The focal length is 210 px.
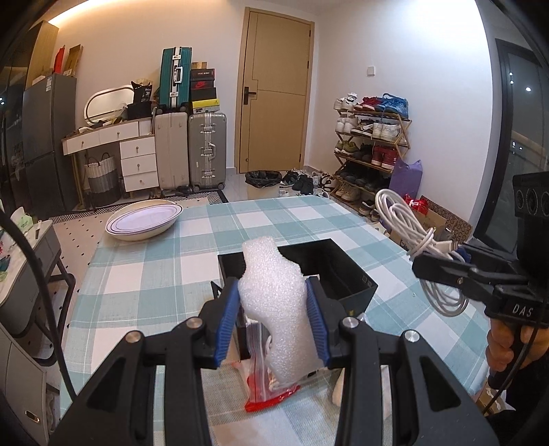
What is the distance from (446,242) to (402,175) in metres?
1.379

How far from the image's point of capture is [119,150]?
57.90 inches

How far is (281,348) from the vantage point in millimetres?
98

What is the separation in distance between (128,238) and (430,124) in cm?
180.3

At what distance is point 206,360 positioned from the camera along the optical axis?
2.51 inches

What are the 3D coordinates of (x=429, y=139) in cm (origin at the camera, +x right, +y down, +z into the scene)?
(114.7, -65.8, 113.8)

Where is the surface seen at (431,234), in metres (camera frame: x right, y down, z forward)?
(0.126, 0.005, 0.134)

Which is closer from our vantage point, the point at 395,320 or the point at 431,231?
the point at 431,231

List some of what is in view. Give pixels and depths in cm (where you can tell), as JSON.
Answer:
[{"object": "white oval dish", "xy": [144, 223]}, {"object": "checked tablecloth", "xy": [137, 274], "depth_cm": 31.1}, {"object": "open black box", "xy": [343, 271], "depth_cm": 29.5}, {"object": "red strip", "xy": [263, 405], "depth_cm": 15.2}]

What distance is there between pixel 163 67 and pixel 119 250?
177.8 cm

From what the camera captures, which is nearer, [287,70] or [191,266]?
[191,266]

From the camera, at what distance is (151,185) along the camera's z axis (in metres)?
1.695

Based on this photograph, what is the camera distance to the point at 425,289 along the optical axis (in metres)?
0.153

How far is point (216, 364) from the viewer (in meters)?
0.065

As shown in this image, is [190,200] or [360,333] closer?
[360,333]

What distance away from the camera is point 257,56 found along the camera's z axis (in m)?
1.815

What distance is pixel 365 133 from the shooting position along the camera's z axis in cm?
139.8

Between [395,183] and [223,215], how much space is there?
1269mm
